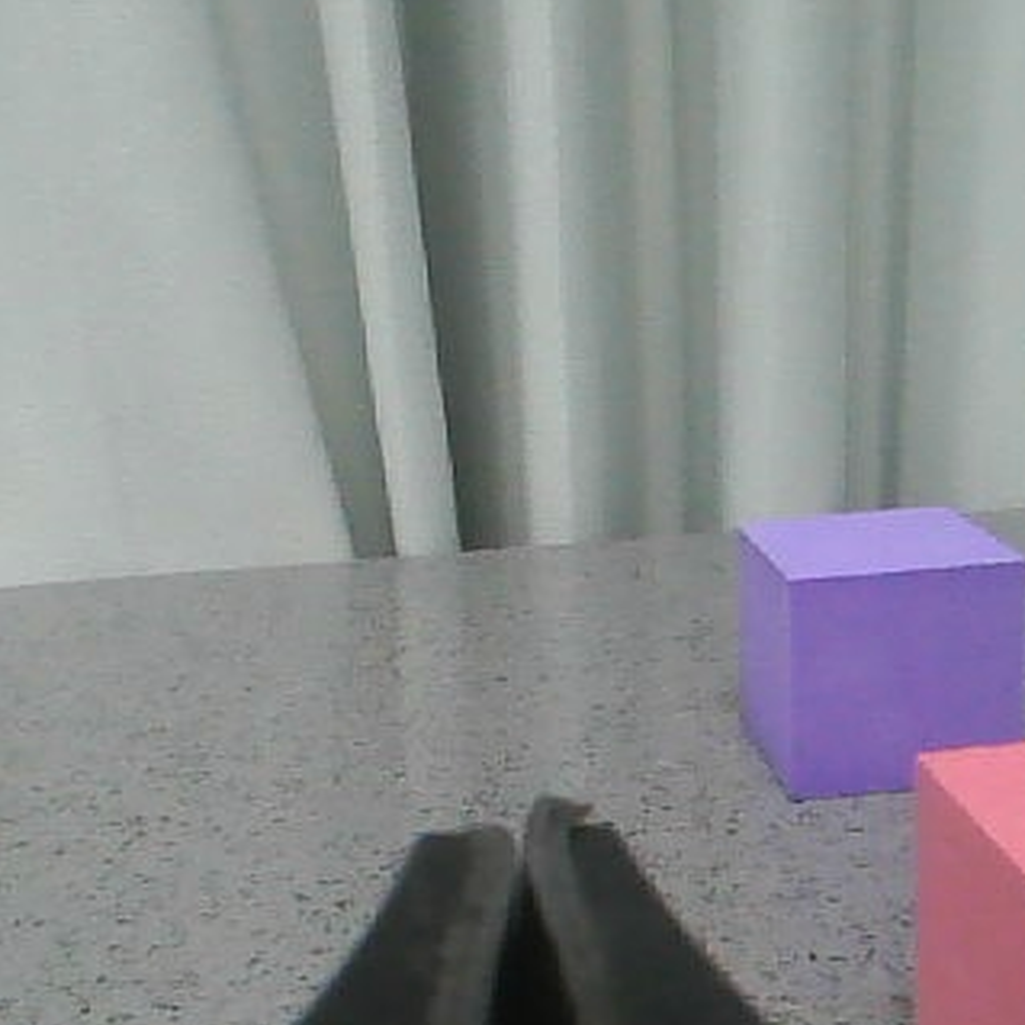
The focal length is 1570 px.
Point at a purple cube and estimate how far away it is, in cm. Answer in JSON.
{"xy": [882, 618], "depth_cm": 39.5}
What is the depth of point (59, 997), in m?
0.34
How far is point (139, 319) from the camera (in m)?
0.64
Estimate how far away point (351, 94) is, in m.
0.62
